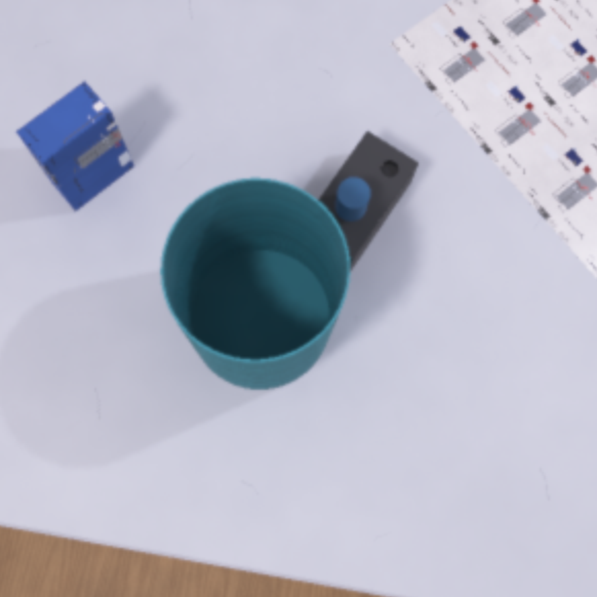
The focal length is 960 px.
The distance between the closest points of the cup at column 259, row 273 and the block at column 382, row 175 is 0.9 cm.
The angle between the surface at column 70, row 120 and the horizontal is 0 degrees.
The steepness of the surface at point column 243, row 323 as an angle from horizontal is 0 degrees.
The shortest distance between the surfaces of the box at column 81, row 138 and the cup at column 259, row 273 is 7.8 cm.
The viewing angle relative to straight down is 12 degrees.
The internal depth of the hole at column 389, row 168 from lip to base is 0.7 cm.
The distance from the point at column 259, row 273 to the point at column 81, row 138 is 13.0 cm.
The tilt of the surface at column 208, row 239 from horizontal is 89 degrees.
